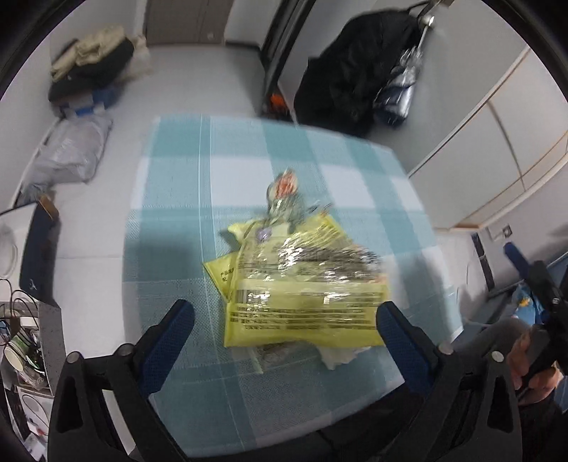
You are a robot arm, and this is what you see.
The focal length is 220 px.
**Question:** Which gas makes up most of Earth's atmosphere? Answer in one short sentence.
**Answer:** Nitrogen makes up most of Earth's atmosphere.

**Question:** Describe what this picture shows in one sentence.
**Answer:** Several crumpled plastic wrappers are piled on a checked table in a cluttered room, with dark gripper fingers reaching in from the bottom.

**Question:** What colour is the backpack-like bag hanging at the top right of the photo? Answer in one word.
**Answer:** Black

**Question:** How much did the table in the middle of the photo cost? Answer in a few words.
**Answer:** Can't tell from the photo.

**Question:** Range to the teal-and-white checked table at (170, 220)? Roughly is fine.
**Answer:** 18 centimeters

